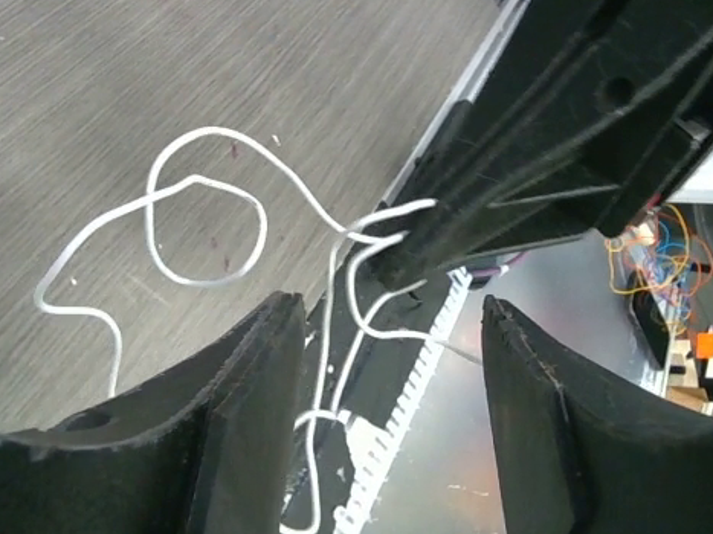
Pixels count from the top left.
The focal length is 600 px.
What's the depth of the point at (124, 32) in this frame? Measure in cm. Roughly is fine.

around 34 centimetres

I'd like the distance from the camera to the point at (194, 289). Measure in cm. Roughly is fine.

around 36 centimetres

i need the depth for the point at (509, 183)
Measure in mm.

around 158 millimetres

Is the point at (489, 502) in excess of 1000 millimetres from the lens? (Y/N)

N

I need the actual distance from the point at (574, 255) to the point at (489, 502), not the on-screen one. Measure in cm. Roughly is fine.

around 31 centimetres

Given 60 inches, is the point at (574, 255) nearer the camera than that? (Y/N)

Y

